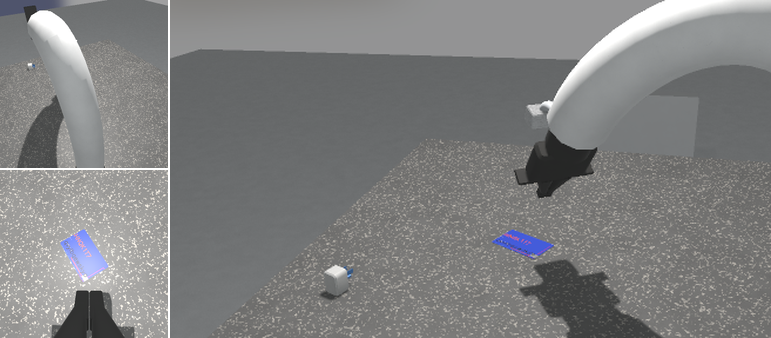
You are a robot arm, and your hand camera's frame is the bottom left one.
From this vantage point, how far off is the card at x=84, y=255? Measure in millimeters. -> It's roughly 219 millimeters from the lens.
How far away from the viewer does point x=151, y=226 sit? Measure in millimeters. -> Maybe 227 millimeters.
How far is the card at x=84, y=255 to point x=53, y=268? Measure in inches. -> Approximately 2.4 inches.
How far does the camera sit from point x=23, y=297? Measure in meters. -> That's 0.207 meters.
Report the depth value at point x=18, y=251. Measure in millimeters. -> It's 227 millimeters away.
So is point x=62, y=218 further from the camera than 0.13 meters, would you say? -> yes
